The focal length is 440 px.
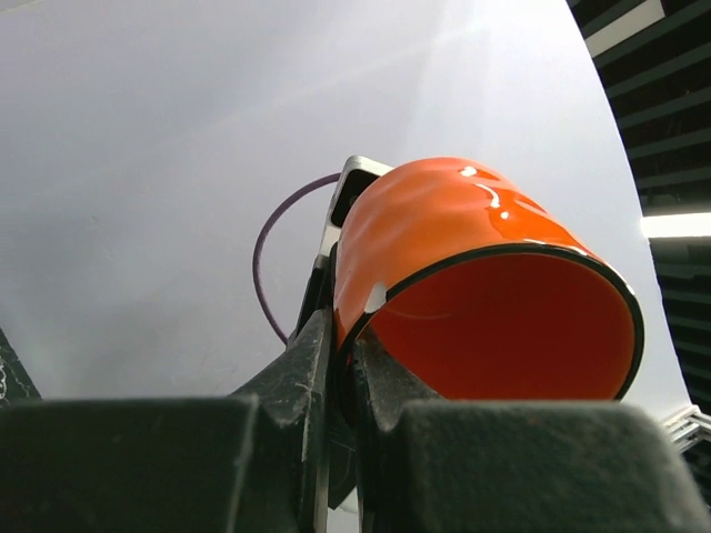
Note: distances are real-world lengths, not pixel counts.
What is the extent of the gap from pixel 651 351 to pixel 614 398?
31.12 inches

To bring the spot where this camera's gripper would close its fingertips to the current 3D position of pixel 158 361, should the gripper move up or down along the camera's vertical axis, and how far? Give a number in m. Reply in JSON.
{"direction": "down", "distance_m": 0.114}

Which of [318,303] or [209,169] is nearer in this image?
[318,303]

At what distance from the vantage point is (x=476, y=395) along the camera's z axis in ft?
0.540

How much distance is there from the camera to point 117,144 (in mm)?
606

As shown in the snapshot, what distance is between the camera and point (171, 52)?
0.621 metres

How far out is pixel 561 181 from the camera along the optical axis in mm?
690

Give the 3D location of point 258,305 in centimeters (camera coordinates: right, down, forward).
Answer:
(-13.3, 5.5, 65.3)

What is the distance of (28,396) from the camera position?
541 millimetres

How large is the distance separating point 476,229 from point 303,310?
15.8 cm

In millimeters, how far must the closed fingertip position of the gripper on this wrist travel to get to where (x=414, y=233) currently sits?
44

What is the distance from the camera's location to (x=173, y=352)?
630 mm

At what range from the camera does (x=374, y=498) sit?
0.056 metres

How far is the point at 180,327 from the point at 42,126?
334 millimetres

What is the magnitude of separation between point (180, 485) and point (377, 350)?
8.0cm

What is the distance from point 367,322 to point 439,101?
0.623m

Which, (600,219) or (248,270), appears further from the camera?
(600,219)

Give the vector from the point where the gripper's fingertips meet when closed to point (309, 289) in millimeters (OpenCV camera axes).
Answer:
(-20, -7, 106)

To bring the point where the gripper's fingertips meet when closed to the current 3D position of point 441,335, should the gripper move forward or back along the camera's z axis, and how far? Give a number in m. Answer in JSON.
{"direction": "forward", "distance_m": 0.034}

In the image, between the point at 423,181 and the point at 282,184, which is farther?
the point at 282,184

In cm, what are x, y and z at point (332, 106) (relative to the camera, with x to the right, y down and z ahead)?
(-2.2, -24.1, 64.1)

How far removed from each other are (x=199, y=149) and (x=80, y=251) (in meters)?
0.217

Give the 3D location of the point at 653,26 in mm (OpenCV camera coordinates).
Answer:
(1102, -876, 1550)

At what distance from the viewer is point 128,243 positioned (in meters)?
0.609

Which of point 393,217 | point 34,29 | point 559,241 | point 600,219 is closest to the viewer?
point 559,241

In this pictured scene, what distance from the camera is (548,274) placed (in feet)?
0.491

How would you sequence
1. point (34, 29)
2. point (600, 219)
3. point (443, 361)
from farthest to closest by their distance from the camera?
1. point (600, 219)
2. point (34, 29)
3. point (443, 361)
